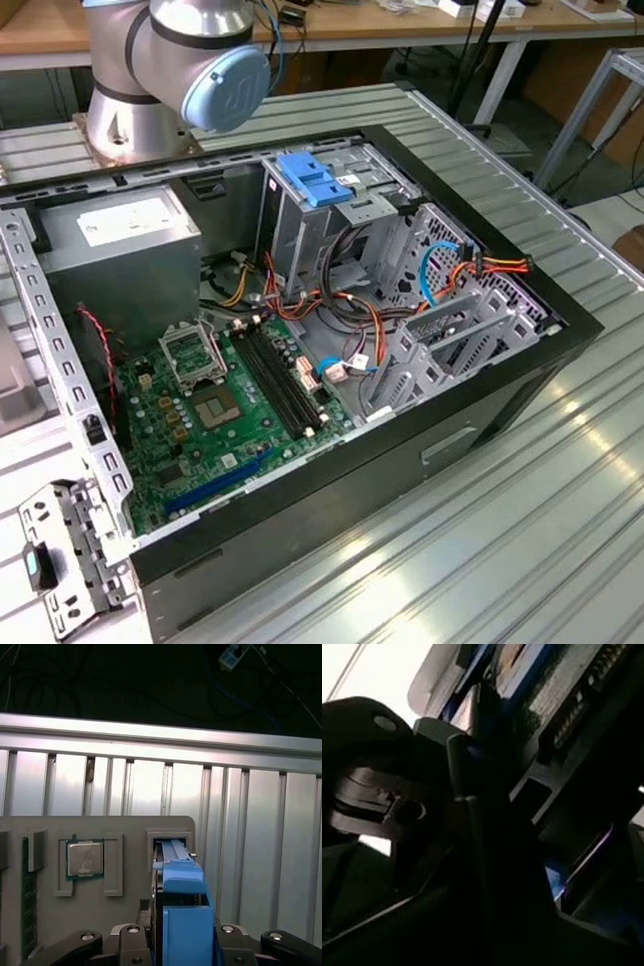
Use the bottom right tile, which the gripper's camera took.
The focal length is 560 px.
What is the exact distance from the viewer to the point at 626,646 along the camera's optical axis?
98mm

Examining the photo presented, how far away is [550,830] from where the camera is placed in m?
0.12

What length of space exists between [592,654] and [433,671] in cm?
15.9

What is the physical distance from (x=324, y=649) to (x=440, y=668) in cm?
5.7

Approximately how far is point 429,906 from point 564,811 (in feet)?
0.14

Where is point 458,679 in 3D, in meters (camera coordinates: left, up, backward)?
(0.010, 0.052, -0.229)

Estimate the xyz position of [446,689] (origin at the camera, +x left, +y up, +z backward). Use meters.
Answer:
(0.016, 0.050, -0.240)

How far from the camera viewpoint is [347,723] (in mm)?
103

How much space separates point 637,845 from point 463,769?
3.9cm

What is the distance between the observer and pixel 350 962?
68 millimetres

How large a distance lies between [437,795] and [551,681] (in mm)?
37

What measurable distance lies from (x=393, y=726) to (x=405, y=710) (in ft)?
0.55

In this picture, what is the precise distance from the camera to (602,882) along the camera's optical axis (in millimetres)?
116

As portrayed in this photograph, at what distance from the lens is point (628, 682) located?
0.324 feet

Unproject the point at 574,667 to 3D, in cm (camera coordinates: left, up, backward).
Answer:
(-1.8, 2.8, -11.2)

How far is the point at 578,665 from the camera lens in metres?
0.11

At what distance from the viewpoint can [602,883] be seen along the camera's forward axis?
116mm

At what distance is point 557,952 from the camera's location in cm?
7.3
